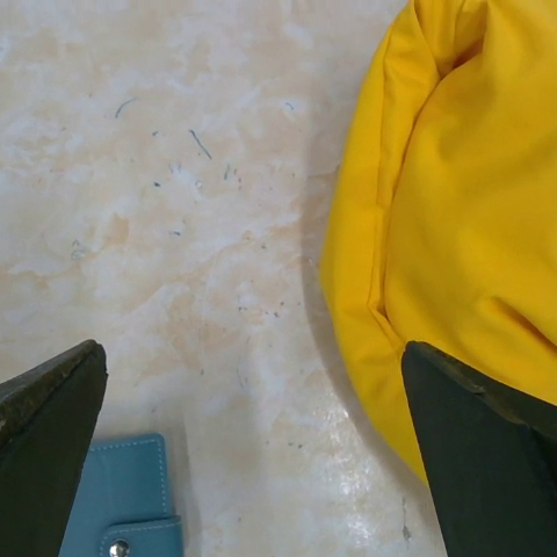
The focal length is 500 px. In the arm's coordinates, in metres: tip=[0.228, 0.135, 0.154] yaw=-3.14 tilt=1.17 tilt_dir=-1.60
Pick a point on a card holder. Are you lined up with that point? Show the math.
Card holder: at (123, 522)
Spot straight below the gripper: (241, 392)
Gap right in the image ~ -0.057 m
Gap up in the image ~ -0.066 m
Image right, in the arm's axes = (cos(yaw), sin(yaw)) = (cos(-3.14), sin(-3.14)) = (-1.000, -0.002)
Image up, in the arm's axes = (-sin(yaw), cos(yaw)) = (0.002, -1.000)
Move = gap right * image right + gap up * image up = -0.057 * (-1.000, -0.002) + (-0.066) * (0.002, -1.000) = (0.057, 0.066) m
Goal = tip + move = (0.228, 0.135) + (0.057, 0.066) = (0.285, 0.201) m
Length of the move = sqrt(0.057**2 + 0.066**2) = 0.087 m
Lined up (within 0.02 m)? 0.087 >= 0.02, so no
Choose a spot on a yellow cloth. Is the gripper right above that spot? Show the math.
Yellow cloth: at (544, 244)
Spot straight below the gripper: (241, 392)
Gap right in the image ~ 0.133 m
Gap up in the image ~ 0.059 m
Image right, in the arm's axes = (cos(yaw), sin(yaw)) = (cos(-3.14), sin(-3.14)) = (-1.000, -0.002)
Image up, in the arm's axes = (-sin(yaw), cos(yaw)) = (0.002, -1.000)
Move = gap right * image right + gap up * image up = 0.133 * (-1.000, -0.002) + 0.059 * (0.002, -1.000) = (-0.133, -0.059) m
Goal = tip + move = (0.228, 0.135) + (-0.133, -0.059) = (0.095, 0.076) m
Length of the move = sqrt((-0.133)**2 + (-0.059)**2) = 0.145 m
Lined up (within 0.02 m)? 0.145 >= 0.02, so no
